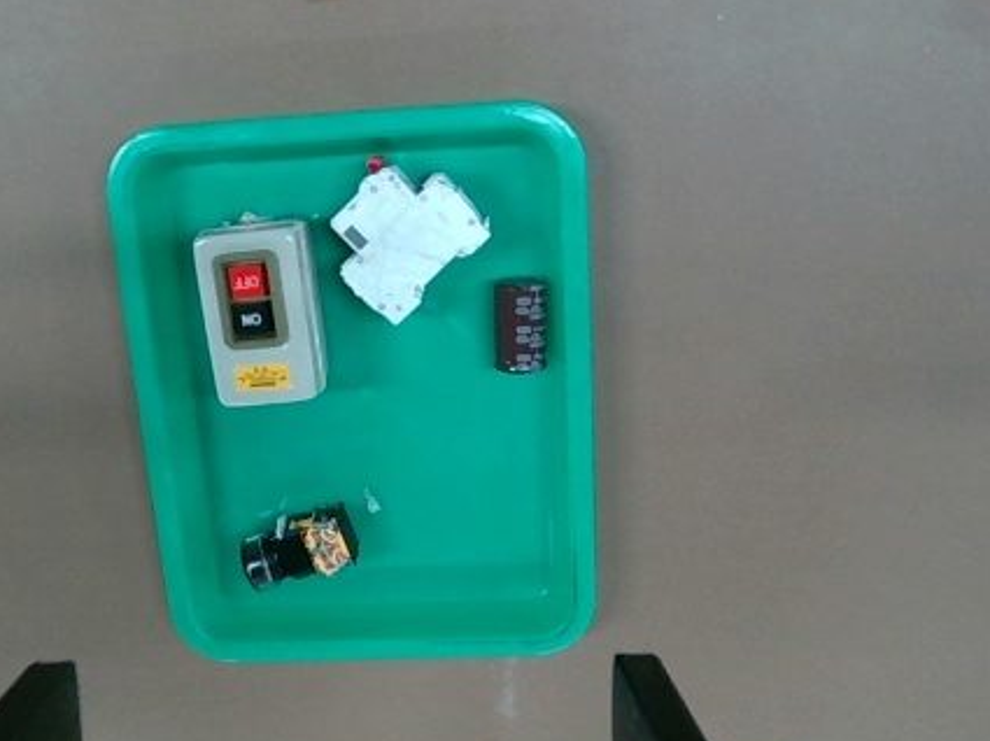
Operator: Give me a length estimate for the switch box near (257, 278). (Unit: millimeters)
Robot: 99 millimeters
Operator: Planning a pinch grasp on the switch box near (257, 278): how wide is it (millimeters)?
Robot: 62 millimeters
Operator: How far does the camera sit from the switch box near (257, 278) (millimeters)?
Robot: 481 millimeters
